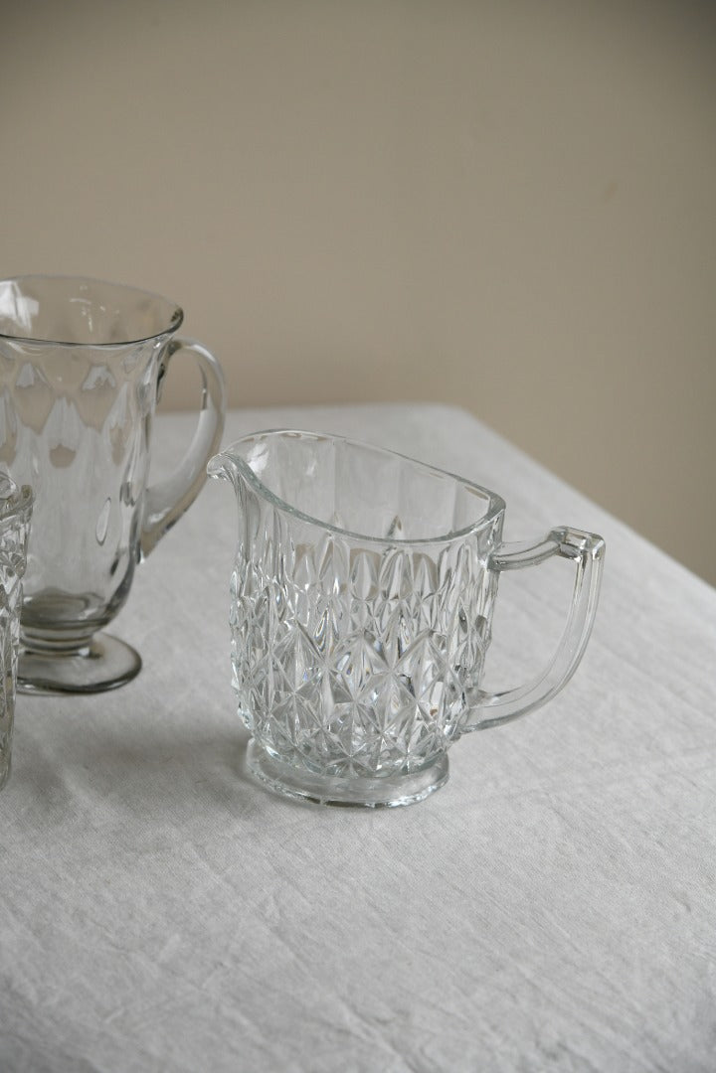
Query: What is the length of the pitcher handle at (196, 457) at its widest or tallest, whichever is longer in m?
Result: 0.091m.
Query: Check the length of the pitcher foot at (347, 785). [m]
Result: 0.076m.
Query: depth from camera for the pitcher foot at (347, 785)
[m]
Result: 0.764m.
